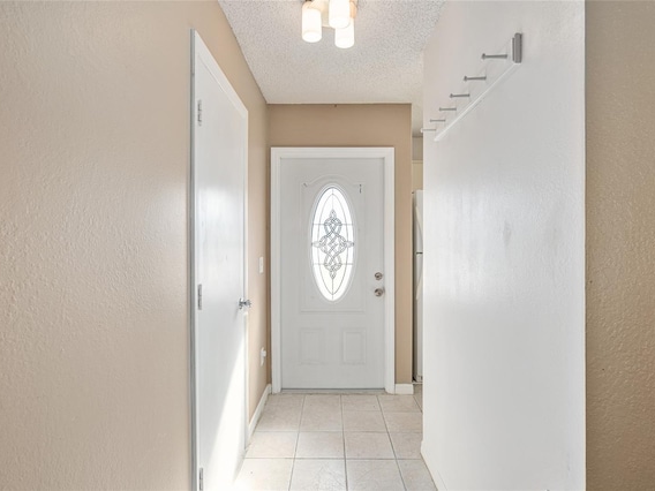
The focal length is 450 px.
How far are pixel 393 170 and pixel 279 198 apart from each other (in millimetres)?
967

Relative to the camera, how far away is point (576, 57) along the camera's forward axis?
979mm

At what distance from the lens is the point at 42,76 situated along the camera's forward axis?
841 mm

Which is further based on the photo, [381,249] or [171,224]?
[381,249]

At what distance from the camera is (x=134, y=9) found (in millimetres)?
1223

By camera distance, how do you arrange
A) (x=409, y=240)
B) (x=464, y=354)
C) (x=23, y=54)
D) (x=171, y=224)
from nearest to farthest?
(x=23, y=54), (x=171, y=224), (x=464, y=354), (x=409, y=240)

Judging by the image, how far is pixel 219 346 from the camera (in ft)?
6.94

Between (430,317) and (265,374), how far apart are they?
1.75 metres

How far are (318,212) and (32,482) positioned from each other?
9.98 feet

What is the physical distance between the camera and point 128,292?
1.20 metres

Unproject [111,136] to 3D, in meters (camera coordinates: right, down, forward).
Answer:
(-0.53, -0.27, 1.11)

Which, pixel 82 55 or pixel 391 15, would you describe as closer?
pixel 82 55

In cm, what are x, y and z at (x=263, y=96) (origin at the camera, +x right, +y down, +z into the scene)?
(-50, -117, 351)

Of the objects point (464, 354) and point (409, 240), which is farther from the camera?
point (409, 240)

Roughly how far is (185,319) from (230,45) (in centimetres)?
153

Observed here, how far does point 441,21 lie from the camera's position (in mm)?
2249

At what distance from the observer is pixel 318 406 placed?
134 inches

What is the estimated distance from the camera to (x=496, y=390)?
1460 millimetres

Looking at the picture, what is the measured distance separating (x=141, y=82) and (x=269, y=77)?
199 cm

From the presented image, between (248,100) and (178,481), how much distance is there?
2221 millimetres

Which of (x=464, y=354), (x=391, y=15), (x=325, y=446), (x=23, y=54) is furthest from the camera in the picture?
(x=325, y=446)

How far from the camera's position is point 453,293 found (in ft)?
6.36

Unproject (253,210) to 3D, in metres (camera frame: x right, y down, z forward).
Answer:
(-0.51, -0.24, 3.11)
